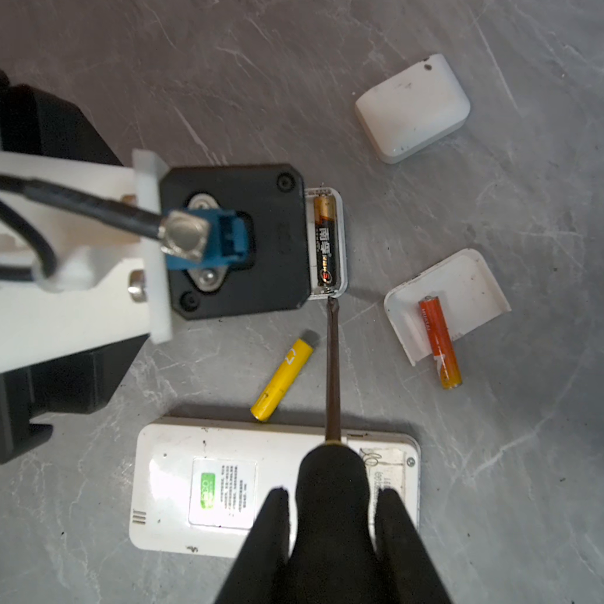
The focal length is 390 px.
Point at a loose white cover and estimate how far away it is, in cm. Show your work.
Position in the image: (469, 284)
Endpoints: (395, 332), (494, 276)
Size in the image = sqrt((494 - 395)**2 + (332 - 276)**2) = 114 px
True size ~ 5.7 cm
Depth = focal length * true size / size in the image = 390 * 5.7 / 114 = 19.5 cm
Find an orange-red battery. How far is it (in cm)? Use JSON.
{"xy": [438, 342], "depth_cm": 19.5}
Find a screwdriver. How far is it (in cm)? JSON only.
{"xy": [330, 472], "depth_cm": 8.7}
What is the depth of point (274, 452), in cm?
18.6
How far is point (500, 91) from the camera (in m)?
0.22
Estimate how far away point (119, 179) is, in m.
0.09
